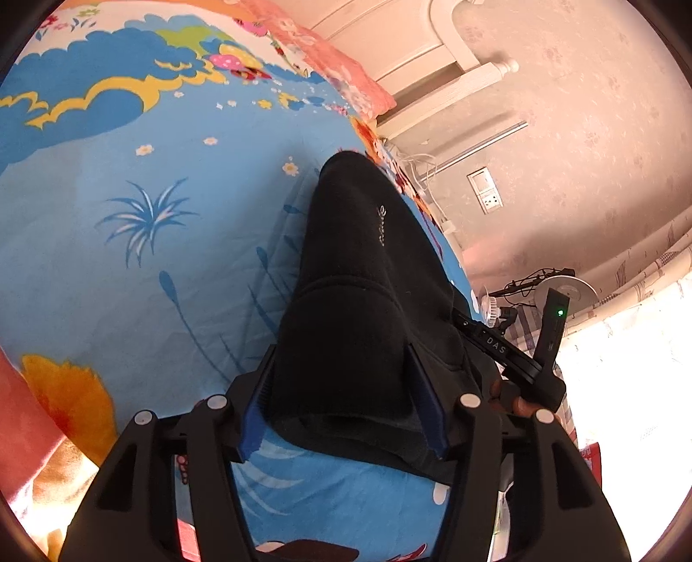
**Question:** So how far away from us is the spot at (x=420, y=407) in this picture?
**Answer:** approximately 8.7 cm

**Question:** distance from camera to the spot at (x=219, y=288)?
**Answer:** approximately 12.3 cm

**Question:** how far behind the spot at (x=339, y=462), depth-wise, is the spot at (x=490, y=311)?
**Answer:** approximately 68.6 cm

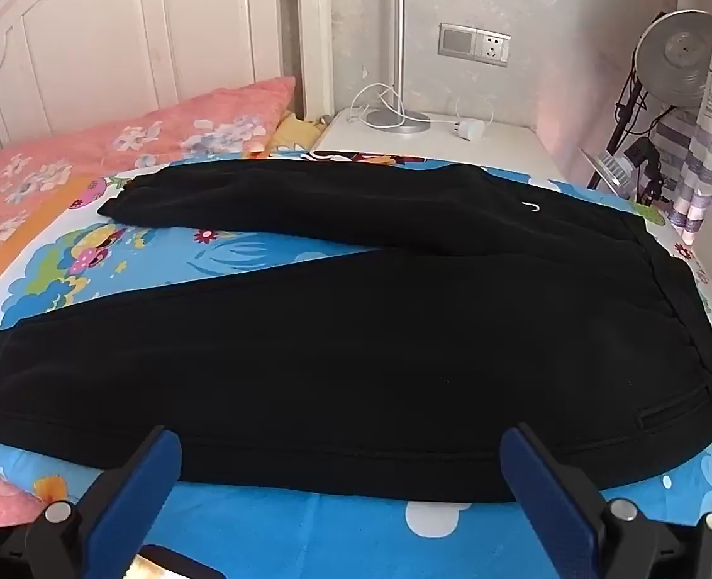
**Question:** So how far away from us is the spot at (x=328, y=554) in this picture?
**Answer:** approximately 20.9 cm

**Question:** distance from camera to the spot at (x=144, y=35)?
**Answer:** approximately 80.7 cm

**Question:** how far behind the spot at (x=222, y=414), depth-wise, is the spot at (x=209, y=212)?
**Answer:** approximately 20.5 cm

